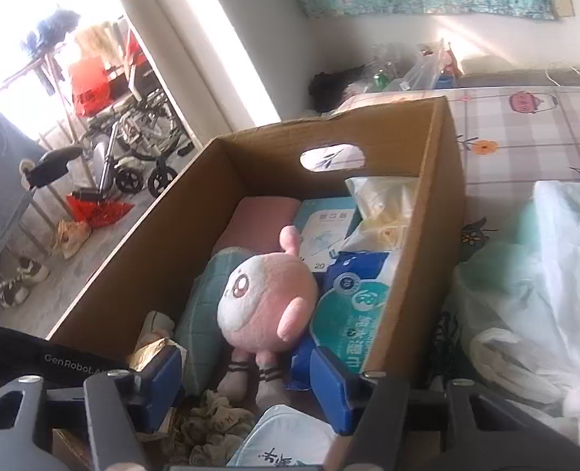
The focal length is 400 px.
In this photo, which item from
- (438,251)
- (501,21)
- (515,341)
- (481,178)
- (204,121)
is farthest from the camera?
(204,121)

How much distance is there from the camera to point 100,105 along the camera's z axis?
93.75 inches

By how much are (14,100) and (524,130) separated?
327.1 centimetres

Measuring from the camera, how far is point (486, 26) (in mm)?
1461

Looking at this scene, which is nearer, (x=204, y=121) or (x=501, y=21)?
(x=501, y=21)

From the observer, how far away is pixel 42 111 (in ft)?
8.895

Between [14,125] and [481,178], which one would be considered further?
[14,125]

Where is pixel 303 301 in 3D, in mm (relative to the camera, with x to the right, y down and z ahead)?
(11, 53, 327)

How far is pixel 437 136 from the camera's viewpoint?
0.355m

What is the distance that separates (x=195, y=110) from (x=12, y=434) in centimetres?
209.0

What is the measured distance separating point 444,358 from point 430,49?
1.846 meters

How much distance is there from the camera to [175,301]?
45.0cm

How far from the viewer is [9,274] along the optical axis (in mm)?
2247

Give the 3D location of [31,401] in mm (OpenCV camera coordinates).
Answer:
(-53, 34, 66)

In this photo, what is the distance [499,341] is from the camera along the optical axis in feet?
0.683

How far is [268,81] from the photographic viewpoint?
1867 millimetres

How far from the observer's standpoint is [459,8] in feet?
4.700

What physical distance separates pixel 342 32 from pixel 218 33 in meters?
0.721

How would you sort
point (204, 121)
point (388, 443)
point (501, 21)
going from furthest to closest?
point (204, 121) → point (501, 21) → point (388, 443)

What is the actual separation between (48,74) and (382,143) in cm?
305.9

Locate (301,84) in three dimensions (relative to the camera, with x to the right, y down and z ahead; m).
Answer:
(0.075, -0.795, 2.034)

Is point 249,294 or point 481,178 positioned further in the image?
point 481,178

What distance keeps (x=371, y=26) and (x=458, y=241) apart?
1.943 metres
